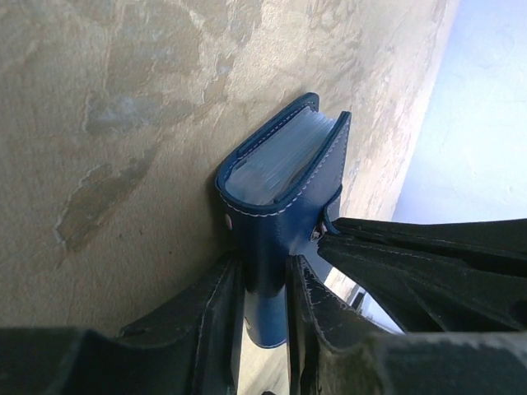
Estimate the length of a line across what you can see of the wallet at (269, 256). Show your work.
Physical span ~ 11.5 cm
Opposite edges: (258, 346), (288, 106)
Span in the image = sqrt((288 - 258)**2 + (346 - 106)**2) = 242 px
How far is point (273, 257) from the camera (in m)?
0.129
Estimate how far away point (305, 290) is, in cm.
9.6
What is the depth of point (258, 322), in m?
0.161
